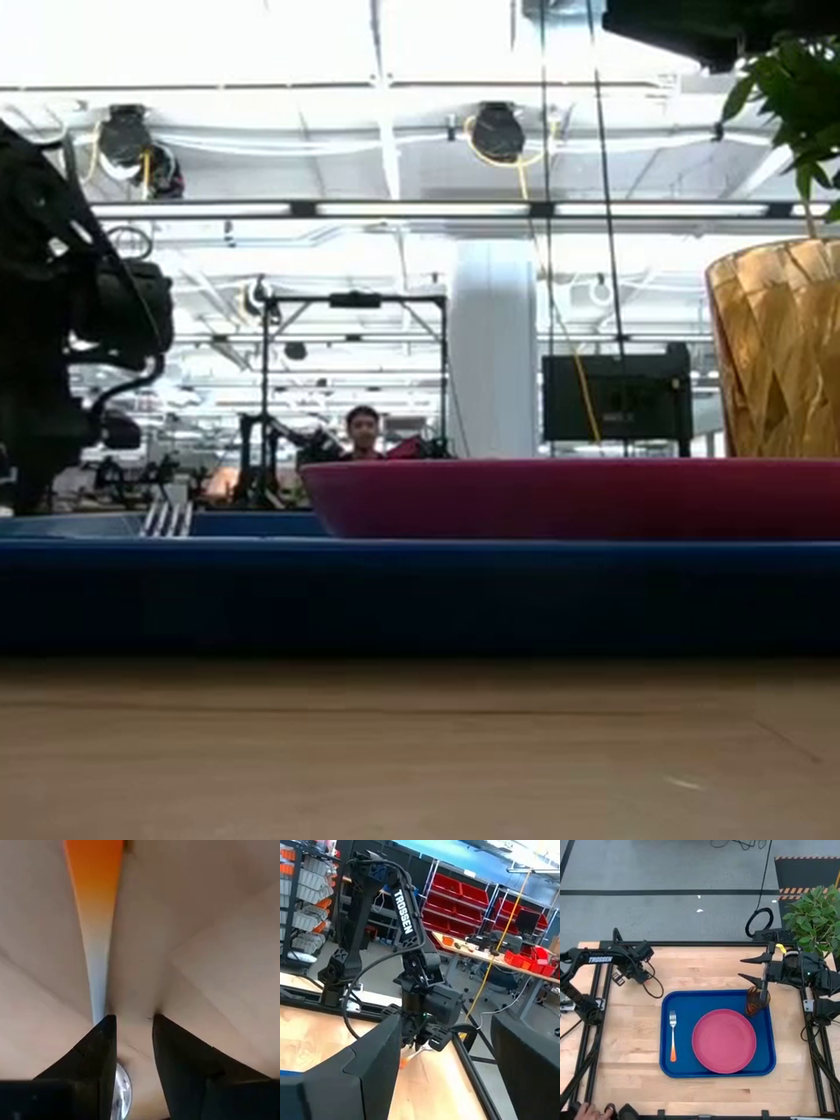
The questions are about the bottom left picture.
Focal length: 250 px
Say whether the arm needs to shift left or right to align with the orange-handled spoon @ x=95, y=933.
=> That's left.
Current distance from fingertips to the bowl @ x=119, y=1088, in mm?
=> 33 mm.
